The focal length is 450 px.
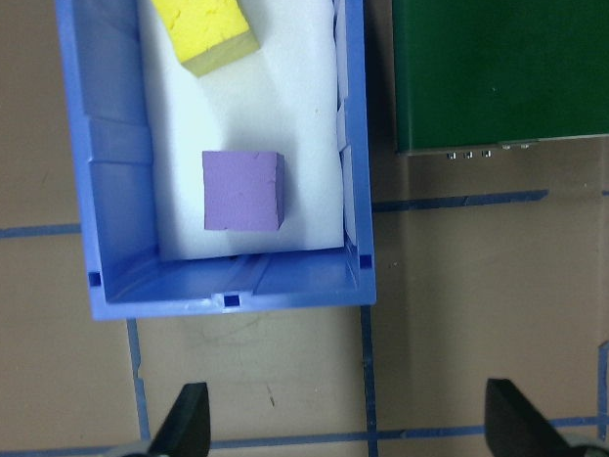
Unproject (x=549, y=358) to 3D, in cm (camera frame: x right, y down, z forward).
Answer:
(24.8, 13.1, 45.3)

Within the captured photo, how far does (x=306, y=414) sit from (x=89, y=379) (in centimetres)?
23.1

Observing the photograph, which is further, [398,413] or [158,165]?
[398,413]

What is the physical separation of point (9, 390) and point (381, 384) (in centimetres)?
39.5

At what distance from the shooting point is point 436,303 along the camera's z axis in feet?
1.478

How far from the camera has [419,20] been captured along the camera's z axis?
0.345 metres

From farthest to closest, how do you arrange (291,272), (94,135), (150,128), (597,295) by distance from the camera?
(597,295) > (150,128) > (291,272) > (94,135)

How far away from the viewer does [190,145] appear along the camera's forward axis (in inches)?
15.88

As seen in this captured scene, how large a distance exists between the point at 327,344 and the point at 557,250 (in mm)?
245

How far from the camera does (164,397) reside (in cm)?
47.7

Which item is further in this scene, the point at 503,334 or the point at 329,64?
the point at 503,334

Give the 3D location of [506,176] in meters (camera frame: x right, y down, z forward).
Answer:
(0.194, -0.050, 0.430)

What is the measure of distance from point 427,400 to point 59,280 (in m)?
0.397

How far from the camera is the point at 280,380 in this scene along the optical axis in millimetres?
468

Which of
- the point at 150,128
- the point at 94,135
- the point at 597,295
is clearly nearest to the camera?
the point at 94,135

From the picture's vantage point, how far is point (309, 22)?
38.8cm

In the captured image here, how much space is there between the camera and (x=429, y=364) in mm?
459

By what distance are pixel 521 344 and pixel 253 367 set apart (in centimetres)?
27.3

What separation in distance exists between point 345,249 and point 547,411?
0.909 ft

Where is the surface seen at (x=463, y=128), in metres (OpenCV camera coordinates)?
(0.125, -0.078, 0.354)

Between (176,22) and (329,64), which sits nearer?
(176,22)

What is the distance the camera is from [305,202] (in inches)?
15.97

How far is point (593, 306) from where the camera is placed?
17.49 inches
